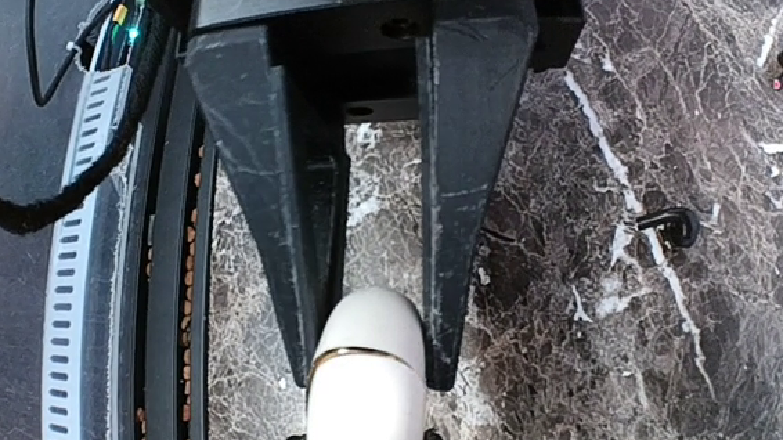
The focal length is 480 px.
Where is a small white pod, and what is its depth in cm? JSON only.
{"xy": [365, 407], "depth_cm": 7.5}
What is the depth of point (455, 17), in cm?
7.8
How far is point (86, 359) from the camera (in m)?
0.238
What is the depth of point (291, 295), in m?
0.094
